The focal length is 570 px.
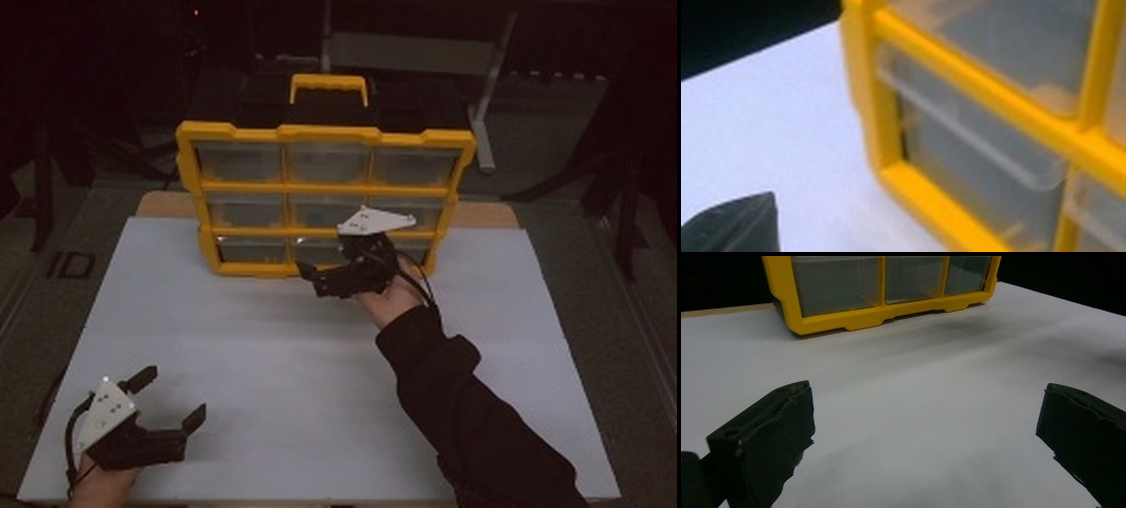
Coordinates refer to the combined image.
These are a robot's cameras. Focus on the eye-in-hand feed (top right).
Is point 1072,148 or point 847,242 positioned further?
point 847,242

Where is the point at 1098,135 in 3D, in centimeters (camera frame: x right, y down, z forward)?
(6.8, 0.3, 19.2)

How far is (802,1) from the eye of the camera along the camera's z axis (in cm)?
51.4

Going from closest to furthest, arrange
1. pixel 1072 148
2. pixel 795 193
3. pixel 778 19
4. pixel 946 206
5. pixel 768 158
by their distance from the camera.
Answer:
pixel 1072 148, pixel 946 206, pixel 795 193, pixel 768 158, pixel 778 19

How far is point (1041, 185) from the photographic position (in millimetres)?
211

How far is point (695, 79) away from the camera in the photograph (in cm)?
45.2

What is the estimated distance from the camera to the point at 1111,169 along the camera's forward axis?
184 millimetres

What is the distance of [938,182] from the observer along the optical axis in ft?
1.00

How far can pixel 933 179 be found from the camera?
1.014 ft

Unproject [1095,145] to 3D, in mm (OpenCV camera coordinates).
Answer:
(66, 7, 190)

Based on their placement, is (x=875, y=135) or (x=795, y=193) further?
(x=795, y=193)

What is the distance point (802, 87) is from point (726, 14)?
9.5 centimetres

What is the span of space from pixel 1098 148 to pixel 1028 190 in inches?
2.05

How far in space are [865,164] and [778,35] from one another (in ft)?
0.63

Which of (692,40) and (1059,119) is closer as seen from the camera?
(1059,119)

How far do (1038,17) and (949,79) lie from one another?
0.190ft

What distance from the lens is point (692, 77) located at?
18.50 inches

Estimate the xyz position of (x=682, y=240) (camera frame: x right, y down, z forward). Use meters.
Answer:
(-0.030, 0.016, 0.080)

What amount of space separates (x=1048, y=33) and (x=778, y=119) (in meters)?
0.26

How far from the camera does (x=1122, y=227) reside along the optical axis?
18.7 cm

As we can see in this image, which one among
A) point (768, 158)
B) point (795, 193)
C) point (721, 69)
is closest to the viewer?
point (795, 193)

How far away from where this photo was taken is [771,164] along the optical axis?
1.221 feet
